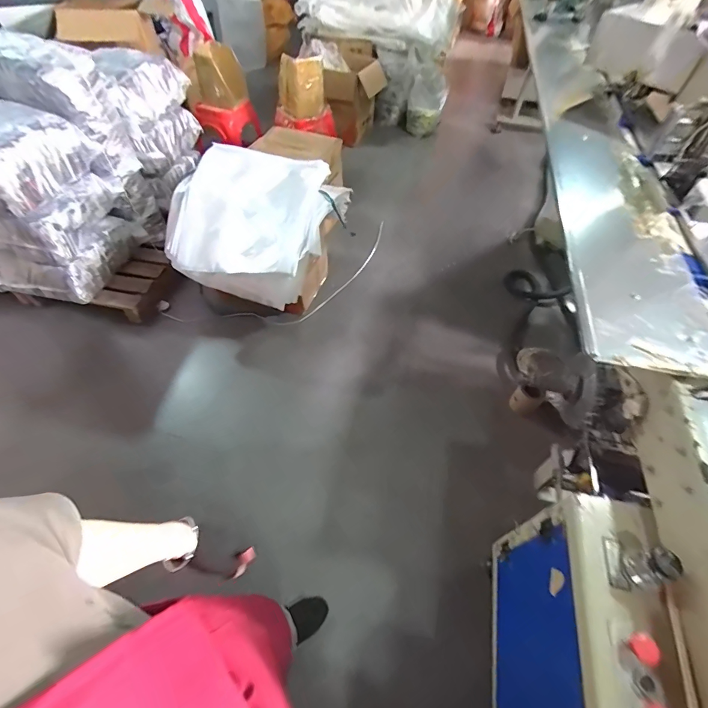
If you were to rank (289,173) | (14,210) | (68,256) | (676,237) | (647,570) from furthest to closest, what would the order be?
(289,173)
(68,256)
(14,210)
(676,237)
(647,570)

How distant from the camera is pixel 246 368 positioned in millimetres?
1932

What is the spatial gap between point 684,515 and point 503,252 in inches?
69.55

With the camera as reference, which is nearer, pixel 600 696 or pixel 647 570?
pixel 600 696

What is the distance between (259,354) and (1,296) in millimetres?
1305

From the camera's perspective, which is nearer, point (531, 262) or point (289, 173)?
point (289, 173)

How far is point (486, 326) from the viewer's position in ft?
6.811

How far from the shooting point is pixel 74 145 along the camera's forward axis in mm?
1529

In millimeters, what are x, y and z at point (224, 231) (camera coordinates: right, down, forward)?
(-546, -515, 1605)

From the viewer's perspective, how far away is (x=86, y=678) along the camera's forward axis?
0.531 ft

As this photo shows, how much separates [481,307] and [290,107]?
1.720m

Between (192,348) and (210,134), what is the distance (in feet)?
4.650

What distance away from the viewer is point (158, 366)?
2.016 metres

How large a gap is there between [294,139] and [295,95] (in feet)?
1.013

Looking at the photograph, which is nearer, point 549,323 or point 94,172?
point 94,172

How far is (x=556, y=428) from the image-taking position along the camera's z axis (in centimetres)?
154.2

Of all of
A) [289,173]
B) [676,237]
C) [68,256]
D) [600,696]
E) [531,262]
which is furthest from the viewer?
[531,262]

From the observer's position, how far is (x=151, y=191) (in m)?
1.956

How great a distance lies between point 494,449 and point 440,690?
889 millimetres

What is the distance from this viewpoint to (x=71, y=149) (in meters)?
1.498

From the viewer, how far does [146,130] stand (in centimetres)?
192.5

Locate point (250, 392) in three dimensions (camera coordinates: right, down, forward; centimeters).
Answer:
(-52.9, 19.6, 195.4)

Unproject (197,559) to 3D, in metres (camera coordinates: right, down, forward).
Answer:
(-0.209, 0.274, 0.507)
